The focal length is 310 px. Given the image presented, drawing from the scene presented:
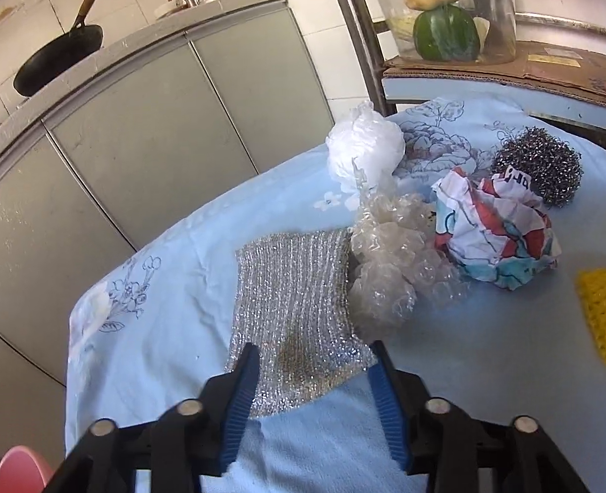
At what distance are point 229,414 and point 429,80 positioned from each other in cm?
42.8

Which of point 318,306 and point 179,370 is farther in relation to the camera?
point 179,370

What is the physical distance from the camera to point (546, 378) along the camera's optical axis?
0.306 ft

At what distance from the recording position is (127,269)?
0.854 ft

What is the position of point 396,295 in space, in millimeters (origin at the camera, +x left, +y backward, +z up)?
(-40, -125, -21)

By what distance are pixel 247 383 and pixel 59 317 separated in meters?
0.701

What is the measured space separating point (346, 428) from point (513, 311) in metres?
0.100

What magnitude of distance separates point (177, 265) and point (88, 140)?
19.71 inches

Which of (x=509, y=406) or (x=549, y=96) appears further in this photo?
(x=549, y=96)

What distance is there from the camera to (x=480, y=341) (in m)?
0.121

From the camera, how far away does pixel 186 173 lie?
703 millimetres

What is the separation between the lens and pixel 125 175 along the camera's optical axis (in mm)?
592

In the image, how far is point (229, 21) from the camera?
0.646 metres

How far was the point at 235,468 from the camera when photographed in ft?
0.376

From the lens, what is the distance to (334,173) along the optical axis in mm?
225

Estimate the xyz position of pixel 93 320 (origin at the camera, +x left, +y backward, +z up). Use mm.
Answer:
(198, -231, -64)

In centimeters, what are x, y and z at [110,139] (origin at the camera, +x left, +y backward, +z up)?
(42.0, -54.3, 24.3)

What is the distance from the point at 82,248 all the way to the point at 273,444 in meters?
0.648

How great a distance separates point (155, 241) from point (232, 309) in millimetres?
140

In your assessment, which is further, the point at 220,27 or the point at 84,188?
the point at 220,27

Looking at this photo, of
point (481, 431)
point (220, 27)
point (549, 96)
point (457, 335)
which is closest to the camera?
point (481, 431)

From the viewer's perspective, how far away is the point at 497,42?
29.4cm

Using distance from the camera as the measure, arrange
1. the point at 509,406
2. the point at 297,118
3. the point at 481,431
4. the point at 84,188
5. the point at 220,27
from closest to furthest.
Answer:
1. the point at 481,431
2. the point at 509,406
3. the point at 84,188
4. the point at 220,27
5. the point at 297,118
